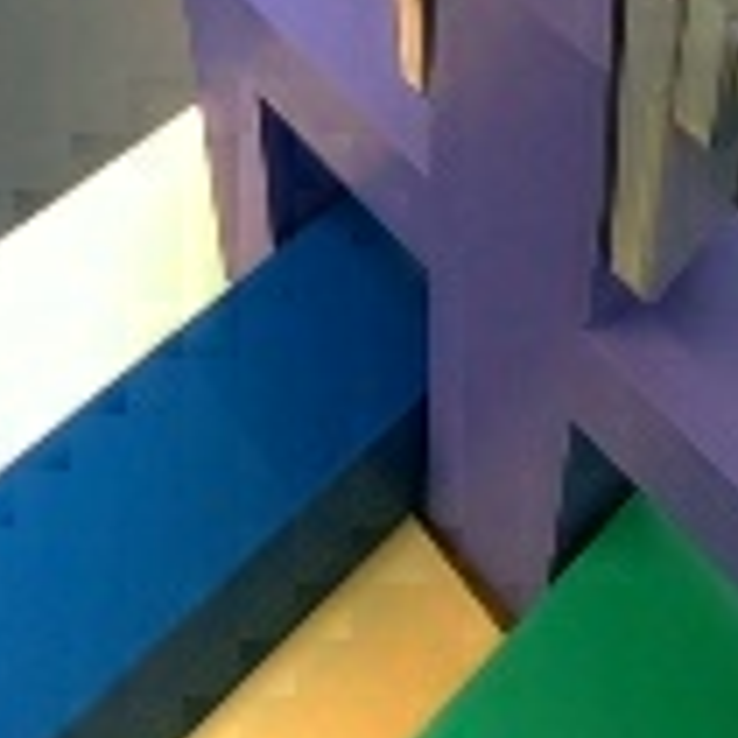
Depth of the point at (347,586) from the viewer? ~20.5 centimeters.
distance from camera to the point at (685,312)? ~14.4 centimeters.
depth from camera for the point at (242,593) ~18.2 centimeters.
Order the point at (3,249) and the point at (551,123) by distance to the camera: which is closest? The point at (551,123).
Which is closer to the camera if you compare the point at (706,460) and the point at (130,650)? The point at (706,460).
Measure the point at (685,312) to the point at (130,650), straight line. ~9.1 centimeters.
